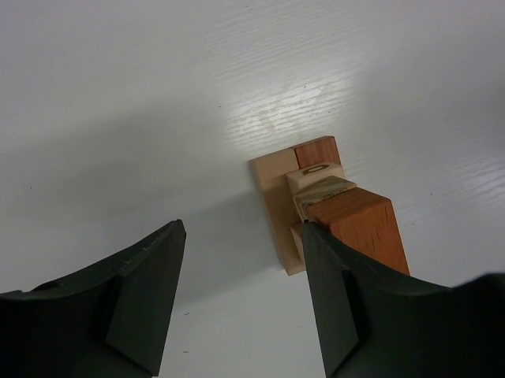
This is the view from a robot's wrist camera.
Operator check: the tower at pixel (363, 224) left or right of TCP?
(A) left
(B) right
(B) right

